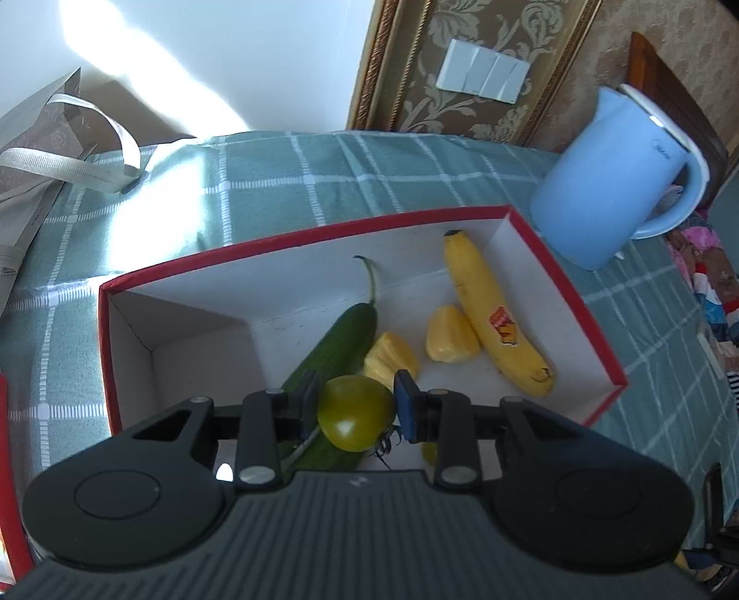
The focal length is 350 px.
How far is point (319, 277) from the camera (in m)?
0.244
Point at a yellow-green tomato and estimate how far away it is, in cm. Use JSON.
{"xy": [355, 405], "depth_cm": 13.0}
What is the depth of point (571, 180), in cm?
34.6
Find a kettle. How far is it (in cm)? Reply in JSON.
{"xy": [594, 203], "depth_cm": 33.0}
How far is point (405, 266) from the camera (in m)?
0.277
